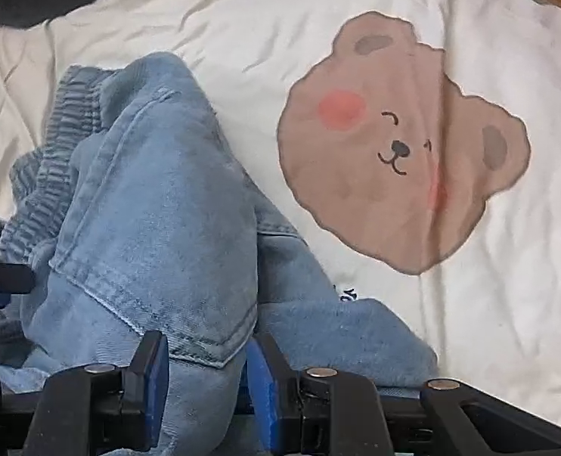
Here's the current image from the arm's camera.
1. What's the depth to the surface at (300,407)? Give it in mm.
About 93 mm.
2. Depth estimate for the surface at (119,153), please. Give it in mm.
341 mm or so.
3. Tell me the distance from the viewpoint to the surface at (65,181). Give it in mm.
Approximately 390 mm.
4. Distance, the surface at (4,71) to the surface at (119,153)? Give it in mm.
It comes to 274 mm.
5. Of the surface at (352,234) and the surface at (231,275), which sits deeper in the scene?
It's the surface at (352,234).
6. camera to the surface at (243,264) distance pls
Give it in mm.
I'd say 313 mm.
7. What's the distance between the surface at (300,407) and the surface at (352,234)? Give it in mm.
It comes to 316 mm.
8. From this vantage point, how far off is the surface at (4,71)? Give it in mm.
It's 514 mm away.
